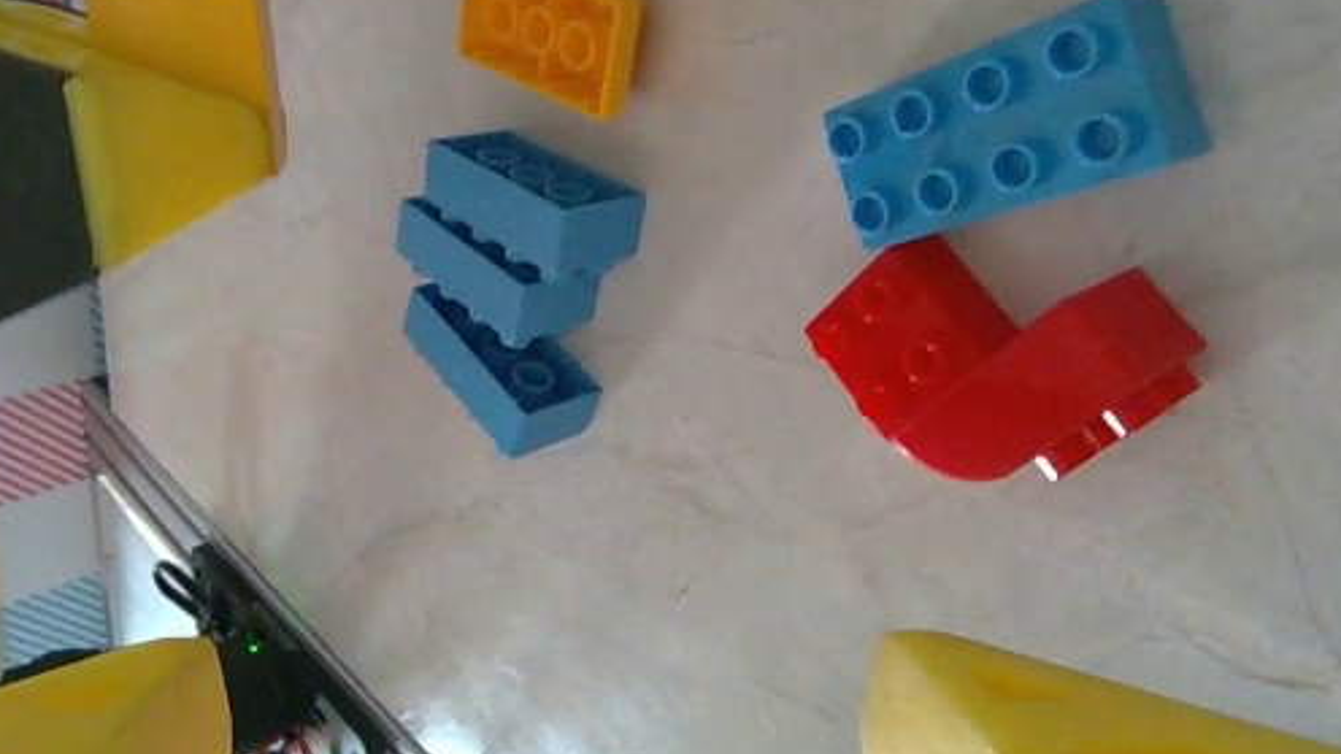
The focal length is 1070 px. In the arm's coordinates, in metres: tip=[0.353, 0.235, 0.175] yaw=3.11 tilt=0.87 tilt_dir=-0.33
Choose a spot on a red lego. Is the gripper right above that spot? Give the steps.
Red lego: pixel (1063, 387)
Spot straight below the gripper: (1142, 368)
Error right in the image ≈ -0.011 m
Error up in the image ≈ -0.005 m
Image right, in the arm's axes = (cos(yaw), sin(yaw)) = (cos(3.11), sin(3.11)) = (-1.000, 0.032)
Image up, in the arm's axes = (-sin(yaw), cos(yaw)) = (-0.032, -1.000)
Move = error right × image right + error up × image up = -0.011 × (-1.000, 0.032) + (-0.005) × (-0.032, -1.000) = (0.011, 0.005) m
Target = tip + move = (0.353, 0.235) + (0.011, 0.005) = (0.364, 0.240) m
Length of the move = √(0.011² + 0.005²) = 0.012 m
Lined up (within 0.02 m)? 0.012 < 0.02, so yes
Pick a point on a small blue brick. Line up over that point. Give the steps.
Small blue brick: pixel (1074, 104)
Spot straight below the gripper: (1142, 368)
Error right in the image ≈ -0.018 m
Error up in the image ≈ 0.043 m
Image right, in the arm's axes = (cos(yaw), sin(yaw)) = (cos(3.11), sin(3.11)) = (-1.000, 0.032)
Image up, in the arm's axes = (-sin(yaw), cos(yaw)) = (-0.032, -1.000)
Move = error right × image right + error up × image up = -0.018 × (-1.000, 0.032) + 0.043 × (-0.032, -1.000) = (0.017, -0.044) m
Target = tip + move = (0.353, 0.235) + (0.017, -0.044) = (0.370, 0.191) m
Length of the move = √(0.017² + (-0.044)²) = 0.047 m
Lined up before moving (within 0.02 m)? 0.047 ≥ 0.02, so no
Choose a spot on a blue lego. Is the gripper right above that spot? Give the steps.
Blue lego: pixel (498, 287)
Spot straight below the gripper: (1142, 368)
Error right in the image ≈ -0.172 m
Error up in the image ≈ -0.014 m (as if seen from straight overhead; perspective puts the point's pixel above the landing spot)
Image right, in the arm's axes = (cos(yaw), sin(yaw)) = (cos(3.11), sin(3.11)) = (-1.000, 0.032)
Image up, in the arm's axes = (-sin(yaw), cos(yaw)) = (-0.032, -1.000)
Move = error right × image right + error up × image up = -0.172 × (-1.000, 0.032) + (-0.014) × (-0.032, -1.000) = (0.172, 0.008) m
Target = tip + move = (0.353, 0.235) + (0.172, 0.008) = (0.525, 0.243) m
Length of the move = √(0.172² + 0.008²) = 0.172 m
Lined up (within 0.02 m)? 0.172 ≥ 0.02, so no
